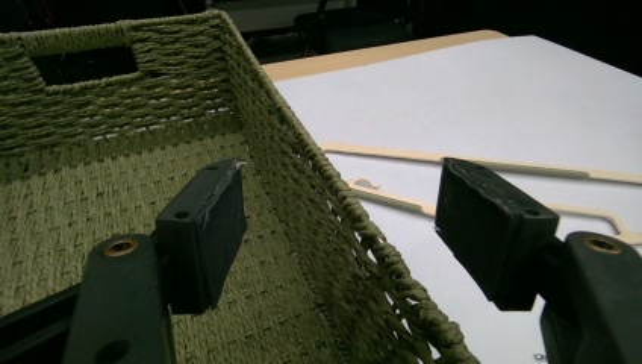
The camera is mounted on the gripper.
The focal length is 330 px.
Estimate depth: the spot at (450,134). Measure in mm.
394mm

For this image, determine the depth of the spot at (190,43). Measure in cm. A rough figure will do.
33cm

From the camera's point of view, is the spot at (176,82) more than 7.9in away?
Yes

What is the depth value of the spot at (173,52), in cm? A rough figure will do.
33cm

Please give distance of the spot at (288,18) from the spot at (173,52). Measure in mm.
1735mm

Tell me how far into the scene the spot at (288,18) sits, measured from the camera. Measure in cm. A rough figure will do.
186cm

